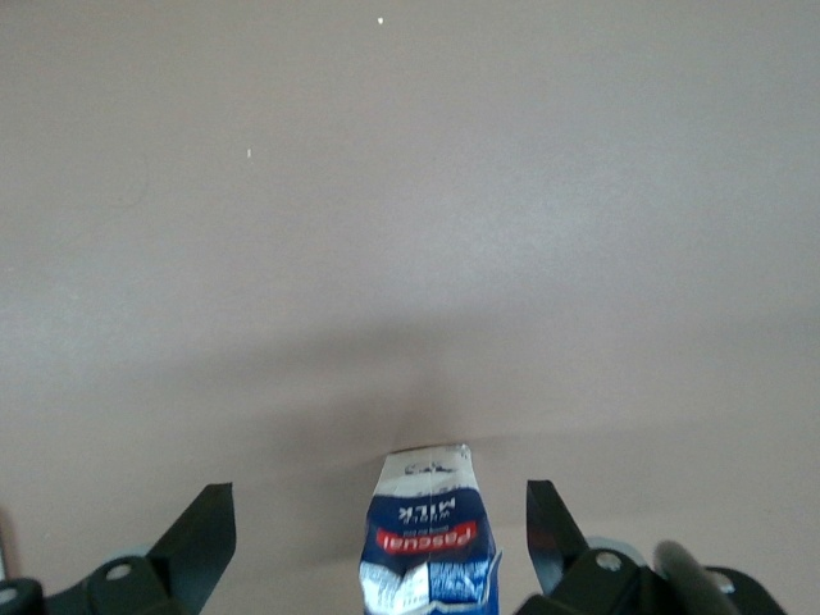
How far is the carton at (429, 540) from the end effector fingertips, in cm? 12.2 centimeters.
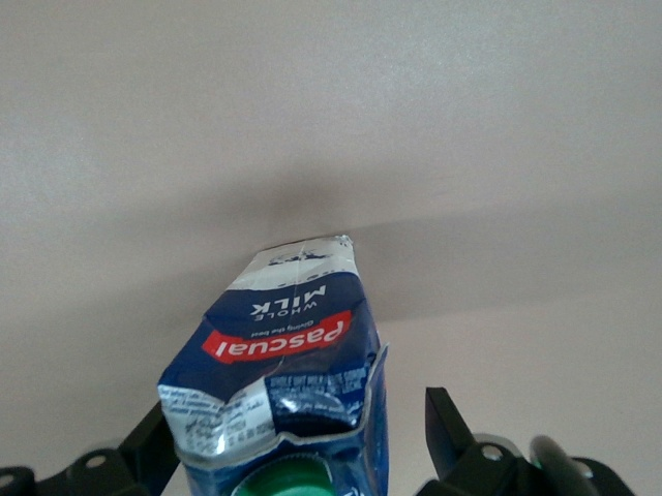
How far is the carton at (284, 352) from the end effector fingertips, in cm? 4.1 centimeters.
